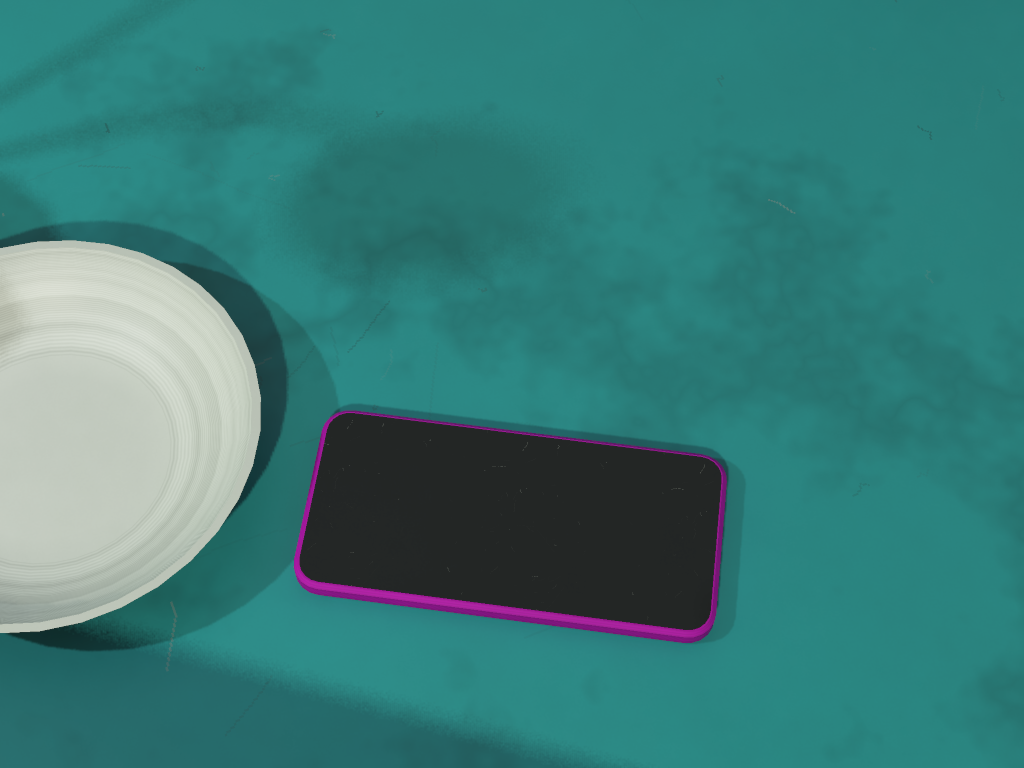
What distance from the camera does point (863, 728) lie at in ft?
1.825

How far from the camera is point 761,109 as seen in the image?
683mm

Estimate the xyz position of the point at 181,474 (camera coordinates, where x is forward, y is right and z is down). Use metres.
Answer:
(0.592, -0.114, 0.031)

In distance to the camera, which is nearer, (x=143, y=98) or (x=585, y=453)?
(x=585, y=453)

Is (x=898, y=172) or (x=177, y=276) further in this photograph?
(x=898, y=172)

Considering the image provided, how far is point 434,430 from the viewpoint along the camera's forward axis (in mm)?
599

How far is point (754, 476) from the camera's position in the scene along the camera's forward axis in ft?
1.973

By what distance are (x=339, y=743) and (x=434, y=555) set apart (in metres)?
0.069

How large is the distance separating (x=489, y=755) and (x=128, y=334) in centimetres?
20.1

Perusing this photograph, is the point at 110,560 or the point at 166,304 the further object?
the point at 166,304

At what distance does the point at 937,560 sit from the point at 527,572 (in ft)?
0.463

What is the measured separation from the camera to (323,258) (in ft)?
2.115

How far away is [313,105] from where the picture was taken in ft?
2.234

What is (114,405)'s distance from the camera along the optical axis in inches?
23.91

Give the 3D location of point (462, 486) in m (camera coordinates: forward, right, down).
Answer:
(0.589, -0.017, 0.035)

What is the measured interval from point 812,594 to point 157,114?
12.43 inches

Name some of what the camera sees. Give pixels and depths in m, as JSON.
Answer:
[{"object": "phone", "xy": [514, 526], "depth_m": 0.581}]

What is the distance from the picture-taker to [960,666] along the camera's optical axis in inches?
22.34
